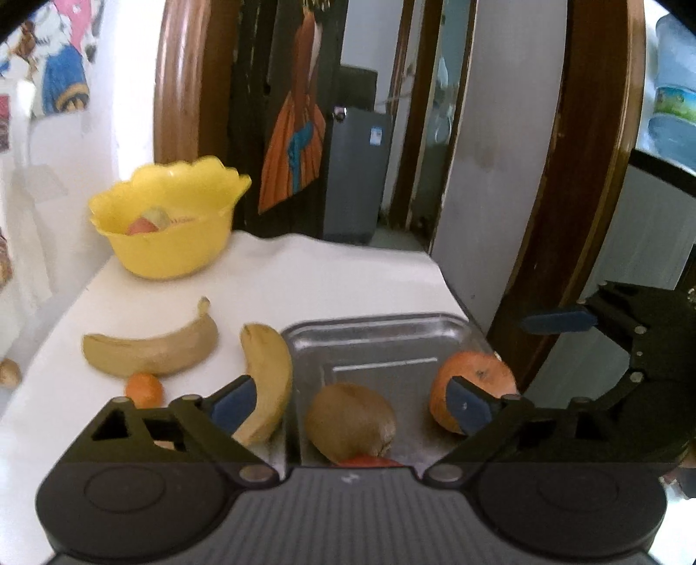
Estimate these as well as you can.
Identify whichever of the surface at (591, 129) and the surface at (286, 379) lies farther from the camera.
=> The surface at (591, 129).
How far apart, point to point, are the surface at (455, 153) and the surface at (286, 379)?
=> Roughly 1541mm.
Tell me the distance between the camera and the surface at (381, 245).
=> Roughly 2122mm.
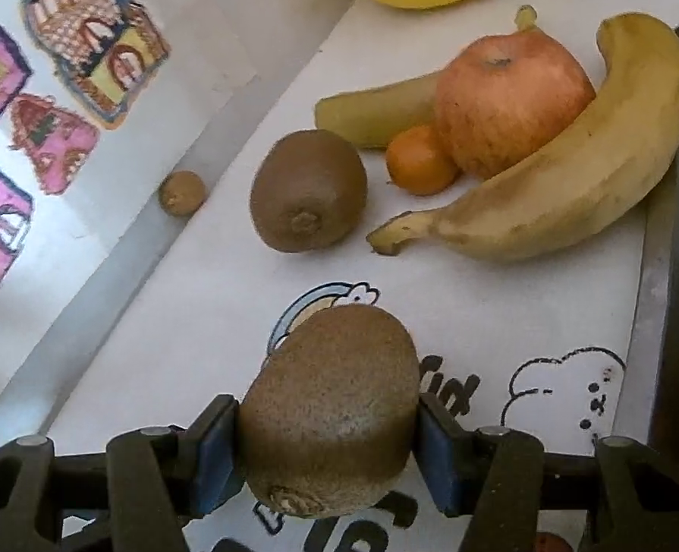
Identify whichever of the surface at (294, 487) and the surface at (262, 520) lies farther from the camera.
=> The surface at (262, 520).
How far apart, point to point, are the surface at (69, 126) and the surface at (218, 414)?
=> Roughly 241mm.
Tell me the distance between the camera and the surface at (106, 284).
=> Roughly 319mm.
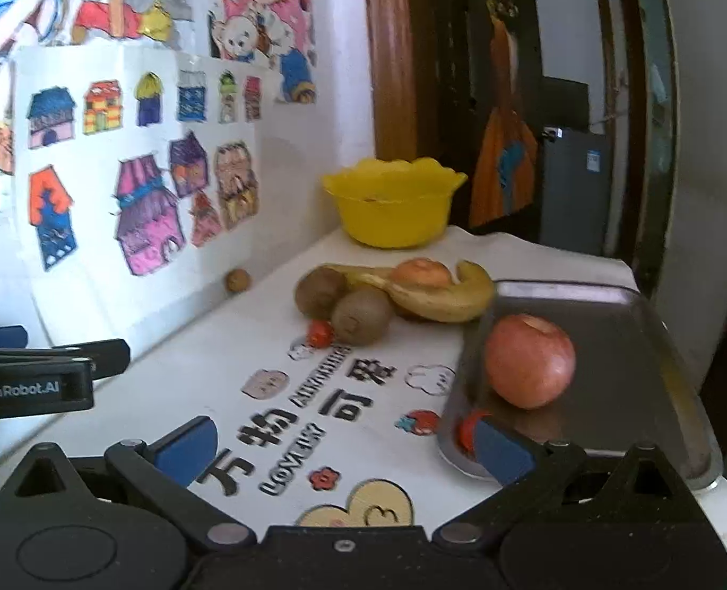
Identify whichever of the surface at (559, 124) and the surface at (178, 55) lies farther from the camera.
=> The surface at (559, 124).
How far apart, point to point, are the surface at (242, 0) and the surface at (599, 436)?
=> Roughly 602mm.
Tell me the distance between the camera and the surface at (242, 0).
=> Roughly 394mm.
